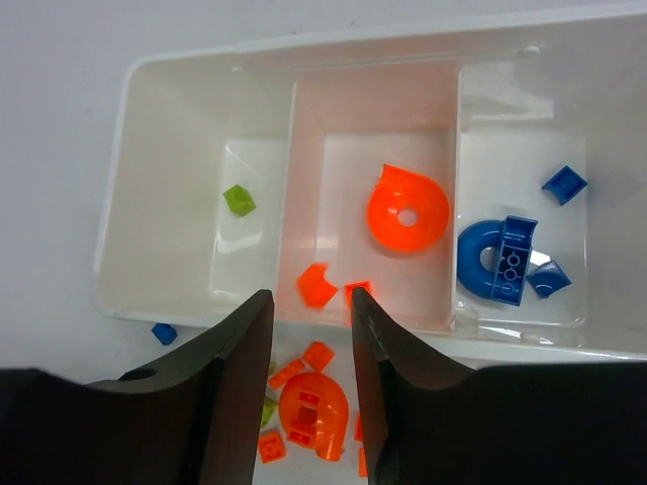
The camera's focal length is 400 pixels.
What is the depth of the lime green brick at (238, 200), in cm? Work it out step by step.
True size ~ 2.1 cm
Edges: (232, 187), (246, 214)
Size in pixels = sqrt((246 - 232)**2 + (214 - 187)**2) = 30 px
Distance from the camera = focal length * true size / size in pixels = 400 * 2.1 / 30 = 28.0 cm
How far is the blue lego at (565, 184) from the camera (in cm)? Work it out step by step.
True size ~ 1.7 cm
Edges: (555, 194), (577, 174)
Size in pixels = sqrt((577 - 555)**2 + (194 - 174)**2) = 30 px
Distance from the camera = focal length * true size / size in pixels = 400 * 1.7 / 30 = 22.7 cm
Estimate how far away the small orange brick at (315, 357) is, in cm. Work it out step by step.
True size ~ 1.7 cm
Edges: (309, 365), (327, 346)
Size in pixels = sqrt((327 - 309)**2 + (365 - 346)**2) = 26 px
Distance from the camera = focal length * true size / size in pixels = 400 * 1.7 / 26 = 26.2 cm
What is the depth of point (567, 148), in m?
0.237
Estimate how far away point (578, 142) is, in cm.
23.6
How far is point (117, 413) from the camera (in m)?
0.044
